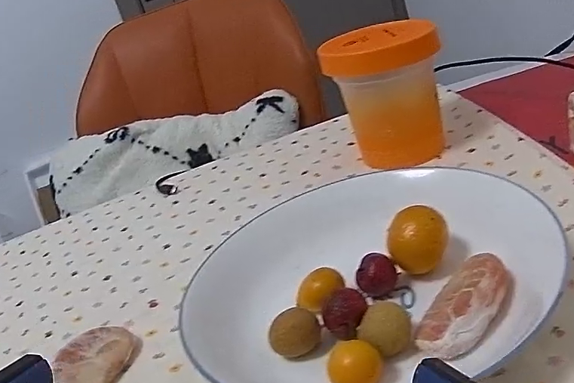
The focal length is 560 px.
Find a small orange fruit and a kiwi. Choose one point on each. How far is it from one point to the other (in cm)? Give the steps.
Small orange fruit: pixel (354, 366), depth ≈ 24.6 cm
Kiwi: pixel (295, 332), depth ≈ 28.1 cm
Difference across the image ≈ 2.5 cm
Depth difference = 28.1 - 24.6 = 3.5 cm
Total distance = √(difference across the image² + depth difference²) = √(2.5² + 3.5²) = 4.3 cm
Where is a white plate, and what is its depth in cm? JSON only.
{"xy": [249, 276], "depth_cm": 34.9}
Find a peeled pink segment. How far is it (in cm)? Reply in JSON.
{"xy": [93, 359], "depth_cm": 33.7}
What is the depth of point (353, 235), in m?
0.36
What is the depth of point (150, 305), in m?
0.40
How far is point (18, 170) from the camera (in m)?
1.84
